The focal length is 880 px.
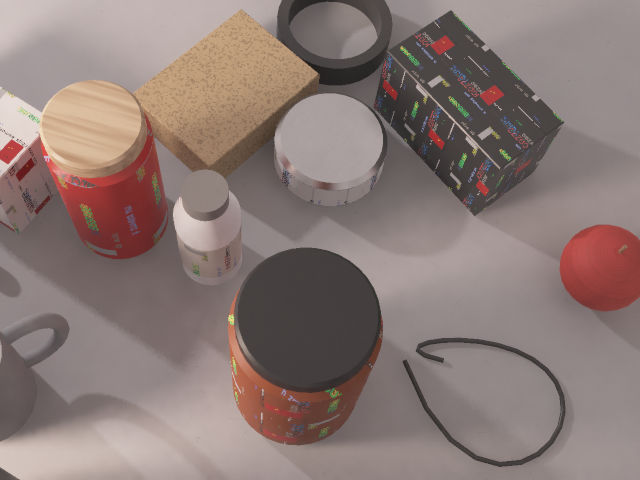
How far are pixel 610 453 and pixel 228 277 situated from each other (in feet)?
0.967

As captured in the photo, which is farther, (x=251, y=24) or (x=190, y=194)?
(x=251, y=24)

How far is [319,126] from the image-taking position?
65.7cm

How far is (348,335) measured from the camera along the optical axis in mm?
472

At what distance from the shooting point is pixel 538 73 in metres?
0.733

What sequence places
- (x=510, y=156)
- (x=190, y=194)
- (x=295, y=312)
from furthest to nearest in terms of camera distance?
(x=510, y=156) > (x=190, y=194) > (x=295, y=312)

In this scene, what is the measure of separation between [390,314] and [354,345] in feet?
0.559

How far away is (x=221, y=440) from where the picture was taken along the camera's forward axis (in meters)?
0.593

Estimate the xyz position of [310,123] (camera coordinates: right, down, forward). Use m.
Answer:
(-0.007, -0.087, 0.657)

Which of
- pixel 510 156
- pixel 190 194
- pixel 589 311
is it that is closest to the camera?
pixel 190 194

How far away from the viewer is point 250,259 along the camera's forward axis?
0.647 metres

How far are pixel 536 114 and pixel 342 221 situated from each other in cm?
16.2

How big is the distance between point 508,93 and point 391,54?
0.291 ft

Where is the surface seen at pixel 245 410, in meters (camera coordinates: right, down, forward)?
(-0.048, 0.110, 0.565)

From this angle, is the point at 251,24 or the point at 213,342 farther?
the point at 251,24

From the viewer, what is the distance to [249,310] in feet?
1.556

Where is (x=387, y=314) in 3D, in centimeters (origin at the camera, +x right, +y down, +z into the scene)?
(4.9, 5.4, 63.7)

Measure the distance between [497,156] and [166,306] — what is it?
25.7 cm

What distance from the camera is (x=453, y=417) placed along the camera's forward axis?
610 mm

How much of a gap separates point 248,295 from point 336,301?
48 millimetres

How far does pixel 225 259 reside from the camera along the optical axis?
60.1 centimetres

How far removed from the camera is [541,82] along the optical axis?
730mm

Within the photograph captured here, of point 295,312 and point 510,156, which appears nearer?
point 295,312
